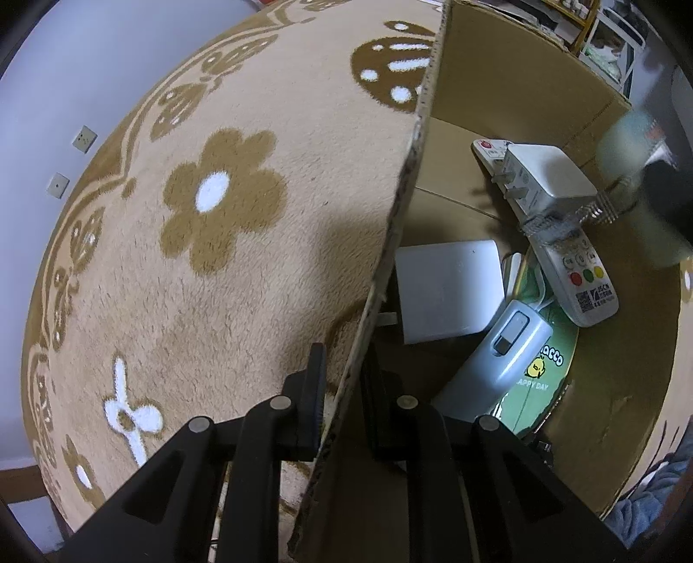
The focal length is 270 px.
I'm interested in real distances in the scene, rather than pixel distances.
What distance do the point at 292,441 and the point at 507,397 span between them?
0.403ft

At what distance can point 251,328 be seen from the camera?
15.6 centimetres

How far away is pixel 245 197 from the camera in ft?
0.563

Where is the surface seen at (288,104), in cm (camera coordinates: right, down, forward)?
(-4.5, -14.7, 18.2)

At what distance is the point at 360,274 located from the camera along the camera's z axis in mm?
155

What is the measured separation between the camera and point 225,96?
197mm

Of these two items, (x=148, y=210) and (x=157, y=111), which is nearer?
(x=148, y=210)

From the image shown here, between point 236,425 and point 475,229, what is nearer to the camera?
point 236,425

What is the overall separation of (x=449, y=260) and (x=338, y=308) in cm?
6.7

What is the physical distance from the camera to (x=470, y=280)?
12.5cm

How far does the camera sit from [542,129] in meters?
0.124

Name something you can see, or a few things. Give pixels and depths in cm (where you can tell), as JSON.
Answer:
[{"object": "white block", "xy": [451, 290], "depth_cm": 12.6}, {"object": "white plug adapter", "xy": [546, 178], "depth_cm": 9.4}, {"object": "remote", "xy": [576, 277]}, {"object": "rug", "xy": [217, 195], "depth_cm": 17.5}, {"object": "green tin", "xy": [546, 368], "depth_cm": 11.8}]

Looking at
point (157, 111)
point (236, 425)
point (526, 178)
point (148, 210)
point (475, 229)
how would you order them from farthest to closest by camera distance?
1. point (157, 111)
2. point (148, 210)
3. point (475, 229)
4. point (526, 178)
5. point (236, 425)

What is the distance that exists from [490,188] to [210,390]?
0.234 m

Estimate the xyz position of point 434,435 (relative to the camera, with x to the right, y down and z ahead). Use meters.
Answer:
(0.026, 0.043, 0.063)

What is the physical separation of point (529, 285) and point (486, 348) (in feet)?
0.164

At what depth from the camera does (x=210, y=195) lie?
0.577ft

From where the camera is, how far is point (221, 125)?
0.189 metres
